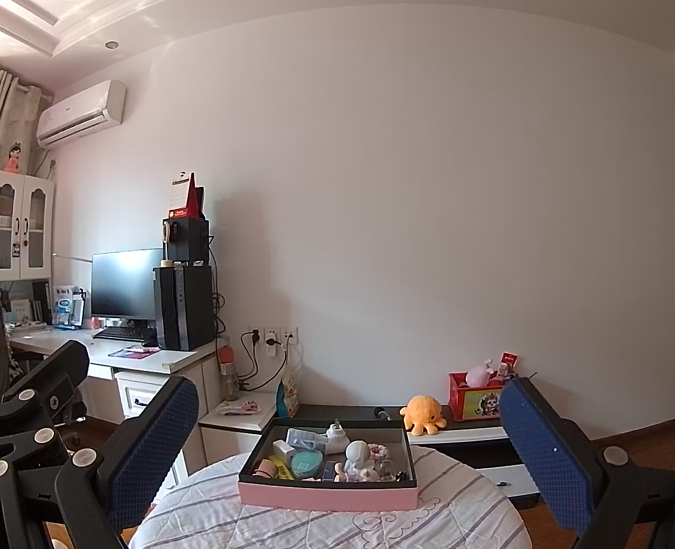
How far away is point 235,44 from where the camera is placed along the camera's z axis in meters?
1.785

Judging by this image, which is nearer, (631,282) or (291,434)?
(291,434)

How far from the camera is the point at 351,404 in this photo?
5.563 ft

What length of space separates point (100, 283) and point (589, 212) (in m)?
2.674

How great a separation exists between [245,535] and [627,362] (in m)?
2.067

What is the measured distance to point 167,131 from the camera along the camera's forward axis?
1.841m

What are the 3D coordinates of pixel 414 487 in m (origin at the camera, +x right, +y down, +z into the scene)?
(0.114, 0.321, 0.469)

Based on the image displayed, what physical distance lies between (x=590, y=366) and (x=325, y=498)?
5.674 ft

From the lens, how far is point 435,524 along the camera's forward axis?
42.3cm

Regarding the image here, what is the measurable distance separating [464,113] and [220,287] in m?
1.526

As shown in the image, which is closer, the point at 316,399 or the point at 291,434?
the point at 291,434

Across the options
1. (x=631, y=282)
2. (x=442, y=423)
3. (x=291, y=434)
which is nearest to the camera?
(x=291, y=434)

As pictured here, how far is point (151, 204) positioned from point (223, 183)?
47.9cm

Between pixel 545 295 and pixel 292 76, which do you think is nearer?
pixel 545 295

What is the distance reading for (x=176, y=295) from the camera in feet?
4.754

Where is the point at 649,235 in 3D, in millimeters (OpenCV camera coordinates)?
(1770, -228, 1473)

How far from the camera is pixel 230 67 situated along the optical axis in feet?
5.866

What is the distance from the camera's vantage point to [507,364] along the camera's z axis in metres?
1.554

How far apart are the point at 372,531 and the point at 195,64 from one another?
7.734 ft

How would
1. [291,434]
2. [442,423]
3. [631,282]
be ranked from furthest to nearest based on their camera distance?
[631,282]
[442,423]
[291,434]

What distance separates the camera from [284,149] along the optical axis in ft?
5.718

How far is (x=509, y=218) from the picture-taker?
160.0cm

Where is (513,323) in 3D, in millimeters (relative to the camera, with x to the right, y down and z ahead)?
(854, 238, 1596)
